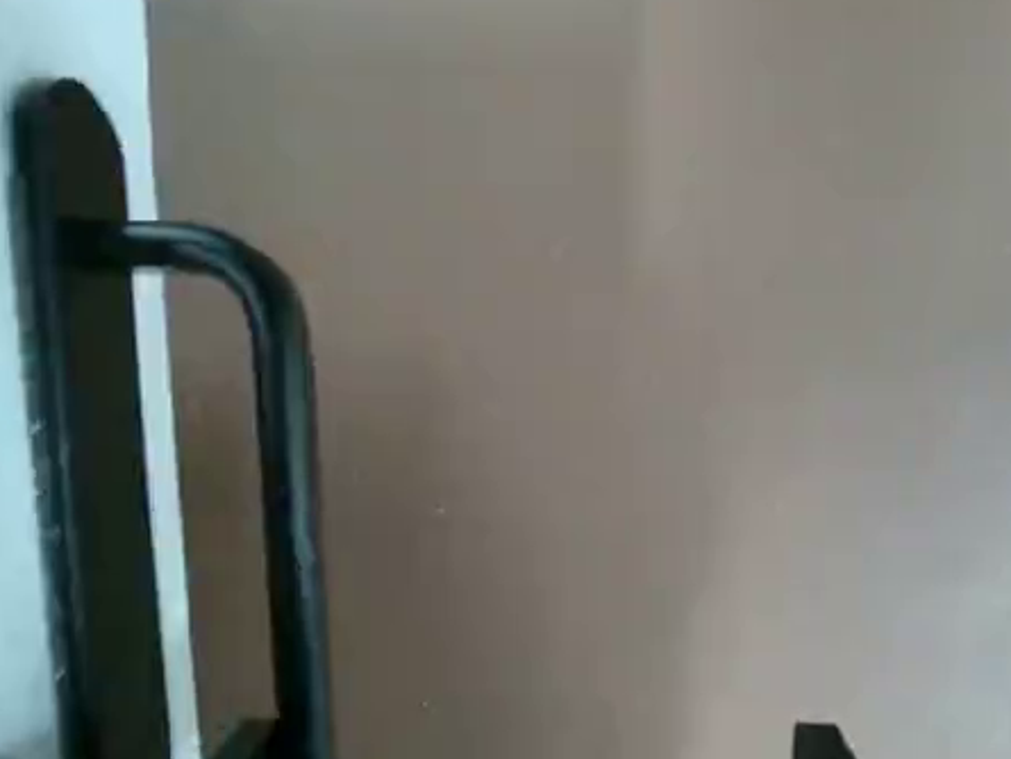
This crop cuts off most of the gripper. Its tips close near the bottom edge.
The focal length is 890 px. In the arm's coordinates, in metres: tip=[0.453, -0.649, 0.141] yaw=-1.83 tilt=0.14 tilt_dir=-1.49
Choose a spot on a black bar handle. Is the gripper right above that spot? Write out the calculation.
Black bar handle: at (282, 551)
Where the gripper would land: (521, 572)
Gap right in the picture ≈ -0.037 m
Gap up in the picture ≈ 0.041 m
Picture right, in the arm's axes = (cos(yaw), sin(yaw)) = (cos(-1.83), sin(-1.83)) = (-0.256, -0.967)
Picture up, in the arm's axes = (-sin(yaw), cos(yaw)) = (0.967, -0.256)
Move = gap right × picture right + gap up × picture up = -0.037 × (-0.256, -0.967) + 0.041 × (0.967, -0.256) = (0.049, 0.025) m
Target = tip + move = (0.453, -0.649) + (0.049, 0.025) = (0.502, -0.624) m
Length of the move = √(0.049² + 0.025²) = 0.055 m
Lined up (within 0.02 m)? 0.055 ≥ 0.02, so no
